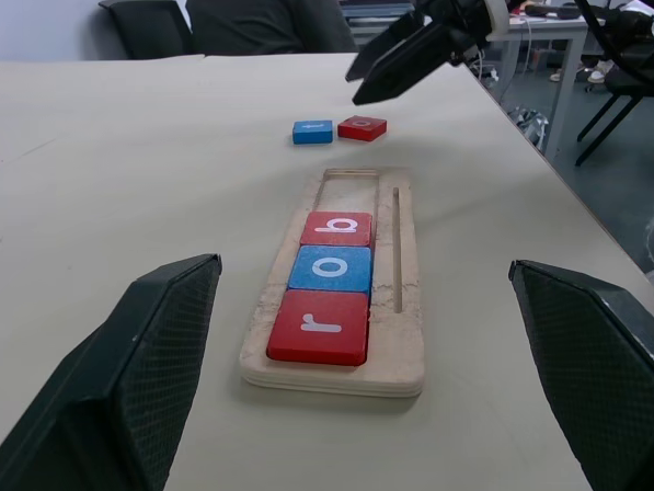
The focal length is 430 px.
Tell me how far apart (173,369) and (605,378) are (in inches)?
2.75

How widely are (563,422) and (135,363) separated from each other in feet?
0.249

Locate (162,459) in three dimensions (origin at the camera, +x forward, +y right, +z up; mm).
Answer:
(68, -26, -34)

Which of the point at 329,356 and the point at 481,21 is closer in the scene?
the point at 329,356

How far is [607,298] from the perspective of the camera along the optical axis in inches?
2.77

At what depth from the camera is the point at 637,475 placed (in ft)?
0.198

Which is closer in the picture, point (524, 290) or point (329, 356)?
point (524, 290)

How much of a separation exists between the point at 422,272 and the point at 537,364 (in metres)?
0.089

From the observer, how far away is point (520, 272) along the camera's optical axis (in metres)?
0.100

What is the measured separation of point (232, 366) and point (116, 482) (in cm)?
8.1

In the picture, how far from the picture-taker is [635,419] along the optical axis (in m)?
0.060

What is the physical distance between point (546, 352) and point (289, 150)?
254mm

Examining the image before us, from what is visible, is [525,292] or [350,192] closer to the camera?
[525,292]

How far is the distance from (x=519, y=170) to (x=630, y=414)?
0.752ft

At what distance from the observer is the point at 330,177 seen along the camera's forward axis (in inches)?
10.22

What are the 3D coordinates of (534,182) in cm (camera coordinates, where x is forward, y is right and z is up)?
(25.4, 12.3, 3.7)

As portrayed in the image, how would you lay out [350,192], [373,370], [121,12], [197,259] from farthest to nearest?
[121,12] > [350,192] > [373,370] > [197,259]

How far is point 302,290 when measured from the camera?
153mm

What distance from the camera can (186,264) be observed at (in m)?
0.089

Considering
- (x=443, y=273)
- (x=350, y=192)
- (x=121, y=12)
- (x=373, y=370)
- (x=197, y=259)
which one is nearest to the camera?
(x=197, y=259)

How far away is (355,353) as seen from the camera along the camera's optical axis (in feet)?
0.423

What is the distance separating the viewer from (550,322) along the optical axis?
85mm

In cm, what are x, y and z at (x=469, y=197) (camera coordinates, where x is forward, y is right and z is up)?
(24.1, 8.0, 2.6)
